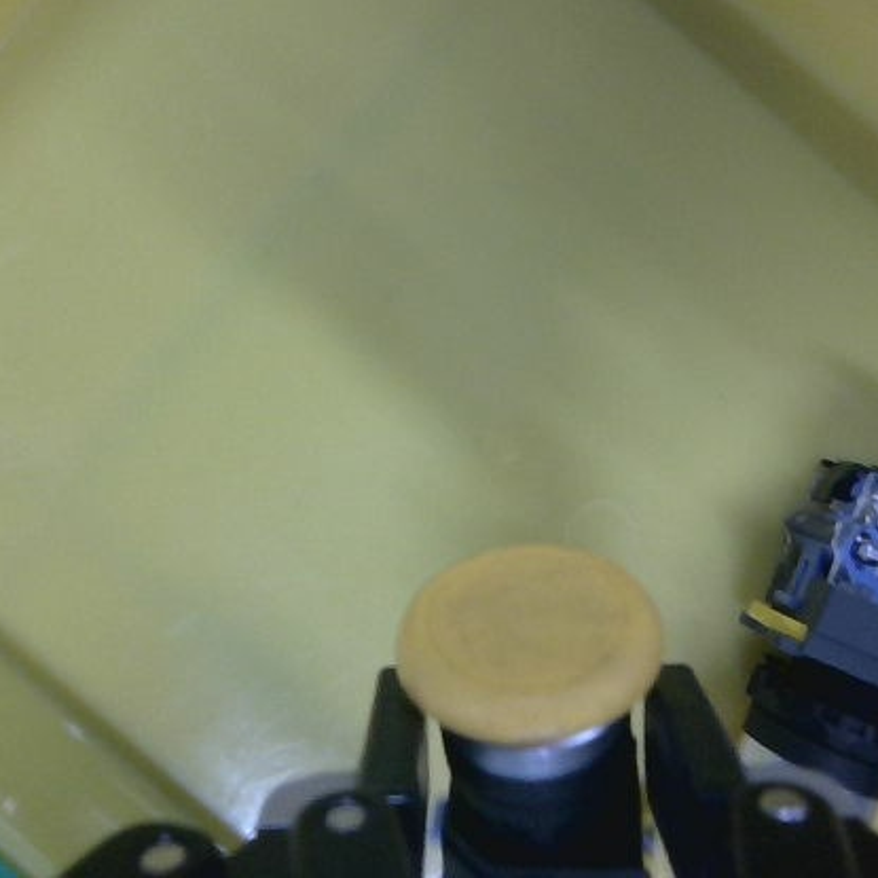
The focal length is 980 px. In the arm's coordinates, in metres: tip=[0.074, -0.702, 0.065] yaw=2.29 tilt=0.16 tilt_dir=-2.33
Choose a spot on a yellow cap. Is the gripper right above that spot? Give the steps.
Yellow cap: at (529, 644)
Spot straight below the gripper: (533, 724)
Offset right in the image ~ -0.001 m
Offset up in the image ~ 0.018 m
Image right, in the arm's axes = (cos(yaw), sin(yaw)) = (cos(2.29), sin(2.29)) = (-0.659, 0.752)
Image up, in the arm's axes = (-sin(yaw), cos(yaw)) = (-0.752, -0.659)
Move = offset right * image right + offset up * image up = -0.001 * (-0.659, 0.752) + 0.018 * (-0.752, -0.659) = (-0.013, -0.013) m
New position = tip + move = (0.074, -0.702) + (-0.013, -0.013) = (0.061, -0.715) m
Length of the move = sqrt((-0.013)**2 + (-0.013)**2) = 0.018 m
Lined up (within 0.02 m)? 0.018 < 0.02, so yes
